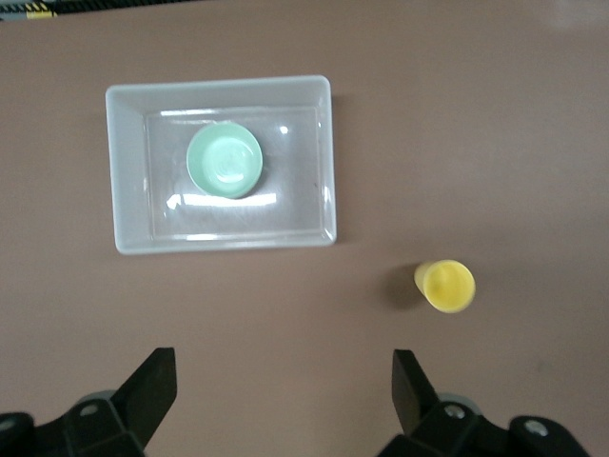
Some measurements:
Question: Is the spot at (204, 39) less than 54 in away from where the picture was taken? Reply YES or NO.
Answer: YES

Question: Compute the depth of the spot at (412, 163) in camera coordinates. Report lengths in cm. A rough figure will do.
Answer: 63 cm

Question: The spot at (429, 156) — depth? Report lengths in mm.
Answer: 626 mm

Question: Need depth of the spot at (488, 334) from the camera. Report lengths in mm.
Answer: 640 mm

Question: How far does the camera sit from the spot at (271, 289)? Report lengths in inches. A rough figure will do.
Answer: 25 in

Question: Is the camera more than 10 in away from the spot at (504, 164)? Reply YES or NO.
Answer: YES

